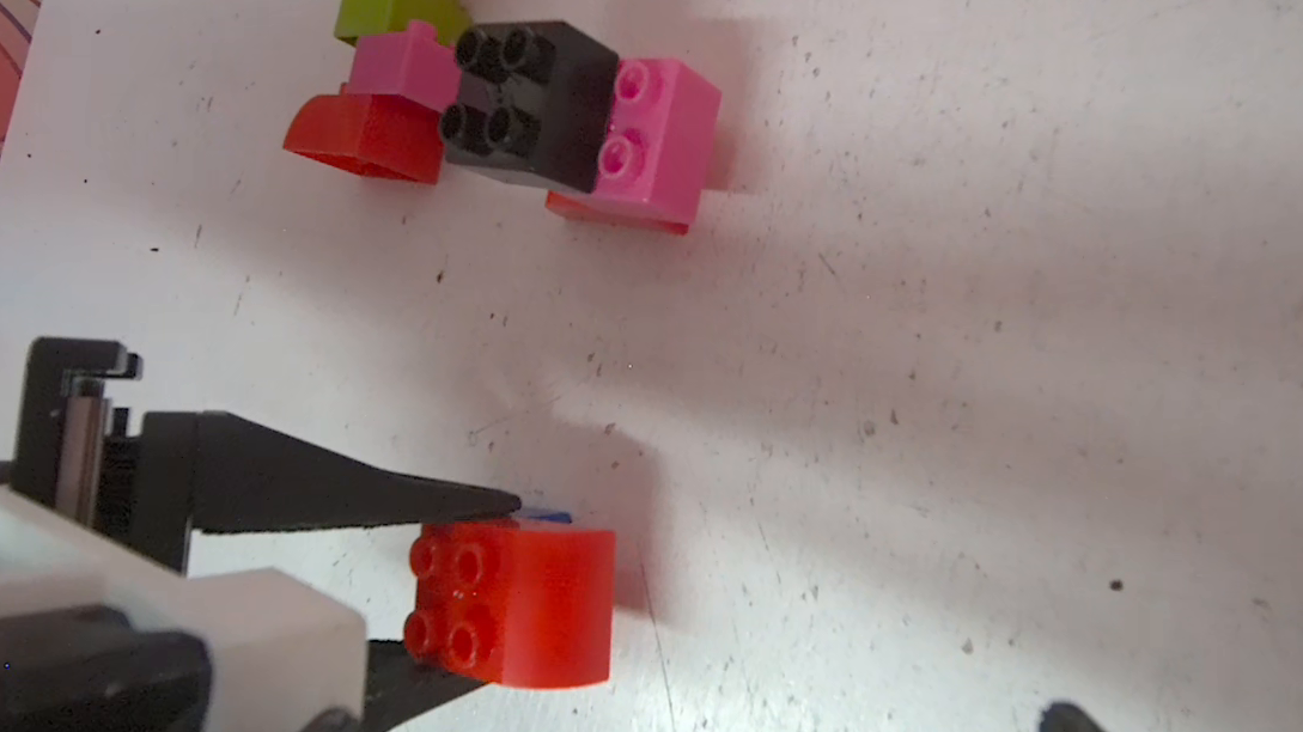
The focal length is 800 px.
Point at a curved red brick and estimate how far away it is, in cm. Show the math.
Location: (523, 608)
Endpoints: (415, 596), (612, 609)
Apparent size = sqrt((612 - 415)**2 + (609 - 596)**2) = 197 px
Actual size ~ 5.0 cm
Depth = focal length * actual size / apparent size = 800 * 5.0 / 197 = 20.3 cm
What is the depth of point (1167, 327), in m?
0.156
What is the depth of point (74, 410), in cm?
16.2
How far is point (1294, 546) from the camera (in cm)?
14.0
